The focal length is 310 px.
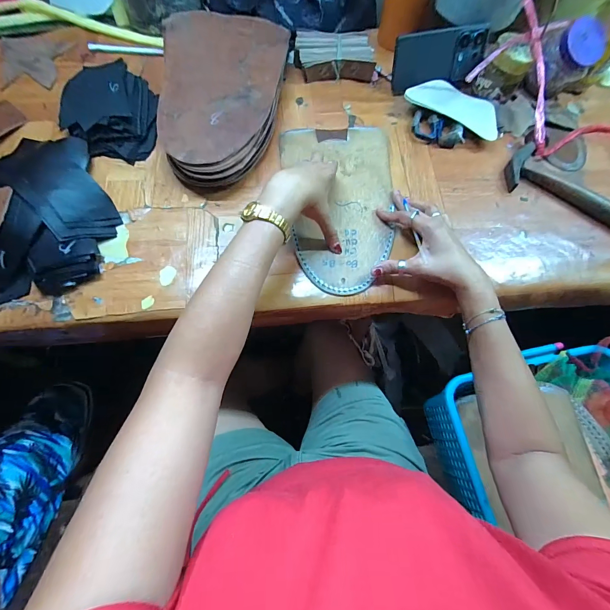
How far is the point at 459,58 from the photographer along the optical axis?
0.545 metres

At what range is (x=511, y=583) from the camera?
18.5 cm

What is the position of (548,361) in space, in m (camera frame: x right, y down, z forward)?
(0.400, 0.093, 0.513)

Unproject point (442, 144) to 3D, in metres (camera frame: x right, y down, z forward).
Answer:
(0.226, -0.265, 0.516)

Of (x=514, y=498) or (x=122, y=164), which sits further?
(x=122, y=164)

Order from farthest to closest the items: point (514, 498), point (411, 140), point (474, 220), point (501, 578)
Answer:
1. point (411, 140)
2. point (474, 220)
3. point (514, 498)
4. point (501, 578)

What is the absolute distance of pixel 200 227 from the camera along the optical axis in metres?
0.450

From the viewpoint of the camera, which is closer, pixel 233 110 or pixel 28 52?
pixel 233 110

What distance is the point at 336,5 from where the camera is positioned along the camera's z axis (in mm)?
566

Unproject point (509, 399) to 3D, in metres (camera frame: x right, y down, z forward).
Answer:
(0.239, 0.111, 0.366)

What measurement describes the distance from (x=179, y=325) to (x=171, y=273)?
142 millimetres

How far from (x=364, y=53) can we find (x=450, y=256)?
41.9 cm

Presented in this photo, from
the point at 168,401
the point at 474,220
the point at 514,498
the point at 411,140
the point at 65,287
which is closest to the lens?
the point at 168,401

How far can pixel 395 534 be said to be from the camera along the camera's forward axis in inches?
8.91

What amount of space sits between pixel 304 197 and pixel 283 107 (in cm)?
29.6

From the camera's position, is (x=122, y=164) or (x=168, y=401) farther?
(x=122, y=164)

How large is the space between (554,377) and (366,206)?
0.420 m

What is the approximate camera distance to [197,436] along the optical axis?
0.271 metres

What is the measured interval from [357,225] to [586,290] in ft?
1.110

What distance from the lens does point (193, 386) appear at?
0.283 meters

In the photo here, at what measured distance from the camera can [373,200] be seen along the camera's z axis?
47.0 cm

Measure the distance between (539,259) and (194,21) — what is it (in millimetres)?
657

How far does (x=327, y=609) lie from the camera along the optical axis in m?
0.189
